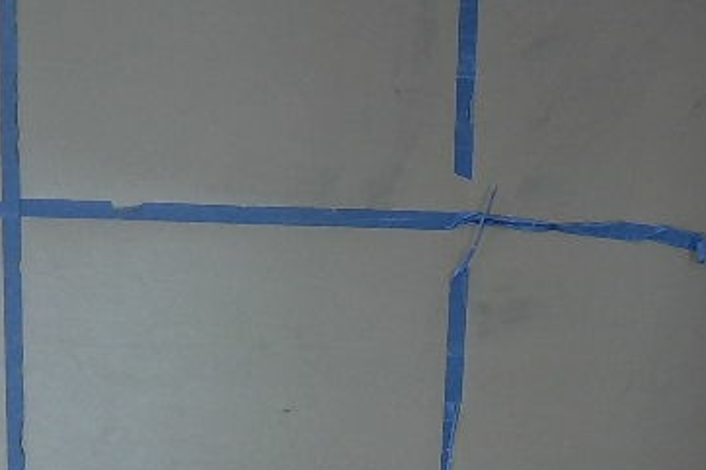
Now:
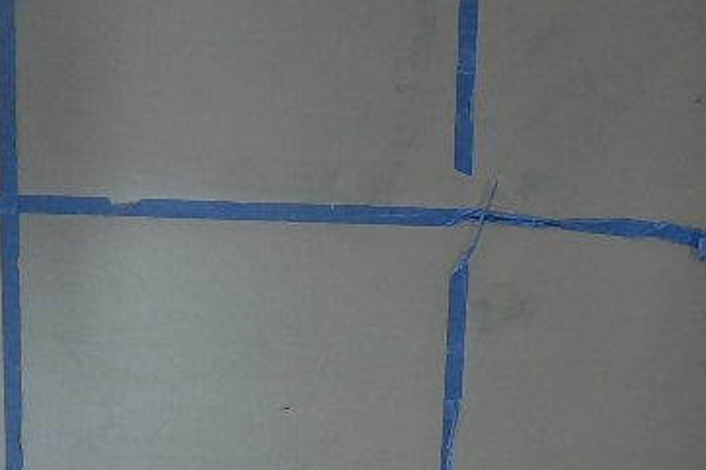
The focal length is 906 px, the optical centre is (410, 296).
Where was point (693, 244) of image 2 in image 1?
[692, 248]
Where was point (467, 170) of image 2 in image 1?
[466, 174]
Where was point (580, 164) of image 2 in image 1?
[579, 168]
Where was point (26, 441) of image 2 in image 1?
[27, 444]
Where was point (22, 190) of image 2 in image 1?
[24, 193]
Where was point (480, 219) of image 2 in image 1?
[480, 222]
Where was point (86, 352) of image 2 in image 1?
[88, 354]
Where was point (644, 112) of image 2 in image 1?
[643, 116]
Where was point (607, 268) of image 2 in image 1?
[607, 271]
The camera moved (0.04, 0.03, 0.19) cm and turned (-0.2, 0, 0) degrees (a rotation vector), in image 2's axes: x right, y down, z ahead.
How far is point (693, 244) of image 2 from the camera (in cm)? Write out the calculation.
Same point in image 1: (692, 248)
Lens distortion: small
Corrected for the turn = (692, 248) rotated by (0.2, 0, 0) degrees = (692, 245)
Shift in x = 692 - 693 = -1 px, too small to triangulate
Depth by eye ~ 49.4 cm
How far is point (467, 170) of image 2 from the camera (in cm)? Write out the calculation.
Same point in image 1: (466, 174)
Lens distortion: small
Corrected for the turn = (466, 174) rotated by (0.2, 0, 0) degrees = (466, 171)
Shift in x = 466 - 467 = -1 px, too small to triangulate
Depth by eye ~ 48.8 cm
